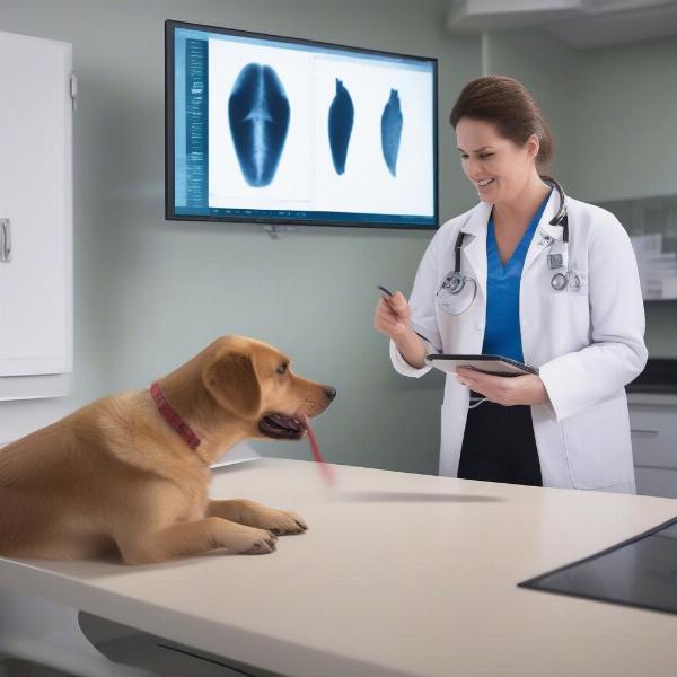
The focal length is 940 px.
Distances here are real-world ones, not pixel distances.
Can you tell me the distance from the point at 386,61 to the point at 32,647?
8.35 feet

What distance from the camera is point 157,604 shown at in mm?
1080

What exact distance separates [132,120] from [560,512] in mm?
1957

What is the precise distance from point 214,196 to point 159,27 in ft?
1.89

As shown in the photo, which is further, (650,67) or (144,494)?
(650,67)

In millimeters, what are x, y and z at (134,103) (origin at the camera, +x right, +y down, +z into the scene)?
(-631, -729, 2908)

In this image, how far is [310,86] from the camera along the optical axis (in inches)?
122

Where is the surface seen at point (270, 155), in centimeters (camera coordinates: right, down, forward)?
(-22, -59, 302)

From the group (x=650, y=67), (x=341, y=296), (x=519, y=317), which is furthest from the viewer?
(x=650, y=67)

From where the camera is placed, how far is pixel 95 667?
3.56ft

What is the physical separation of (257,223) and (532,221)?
1.08 meters

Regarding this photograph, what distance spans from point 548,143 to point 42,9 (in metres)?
1.48

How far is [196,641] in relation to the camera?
103 centimetres

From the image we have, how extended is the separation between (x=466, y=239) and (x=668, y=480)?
5.43 feet

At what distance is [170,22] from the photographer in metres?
2.73

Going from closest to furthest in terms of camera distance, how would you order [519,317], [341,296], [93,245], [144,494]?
[144,494], [519,317], [93,245], [341,296]

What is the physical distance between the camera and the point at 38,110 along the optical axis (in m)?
2.57

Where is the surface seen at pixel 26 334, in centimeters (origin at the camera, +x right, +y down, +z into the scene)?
(-85, -1, 256)

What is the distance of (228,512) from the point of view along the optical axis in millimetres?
1459

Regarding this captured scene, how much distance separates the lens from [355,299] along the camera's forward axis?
11.6ft

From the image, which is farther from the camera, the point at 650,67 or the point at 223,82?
the point at 650,67

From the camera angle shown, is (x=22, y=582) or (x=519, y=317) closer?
(x=22, y=582)

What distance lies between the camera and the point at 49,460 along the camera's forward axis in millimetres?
1337
